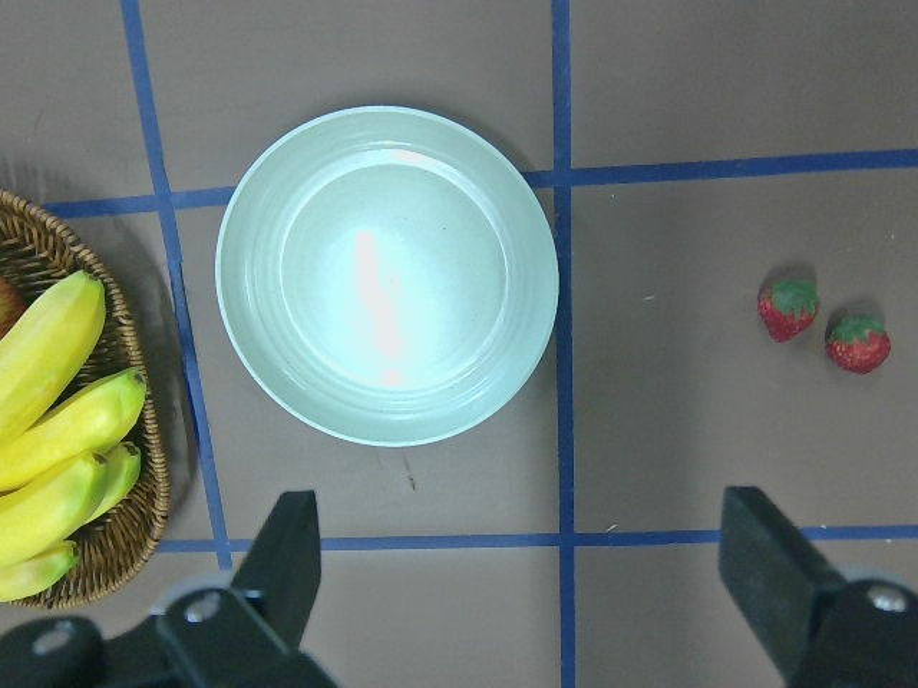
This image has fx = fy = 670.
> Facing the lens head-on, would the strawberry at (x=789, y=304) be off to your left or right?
left
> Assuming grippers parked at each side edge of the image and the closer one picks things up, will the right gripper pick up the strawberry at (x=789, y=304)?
yes
